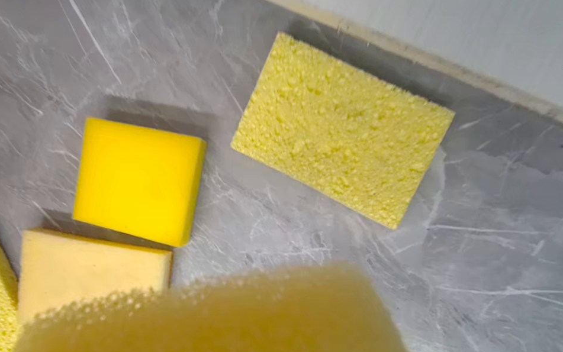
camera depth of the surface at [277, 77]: 28 centimeters
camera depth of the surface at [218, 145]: 30 centimeters
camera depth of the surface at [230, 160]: 29 centimeters
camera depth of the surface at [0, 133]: 30 centimeters
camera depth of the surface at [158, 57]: 30 centimeters
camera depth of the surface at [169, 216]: 27 centimeters
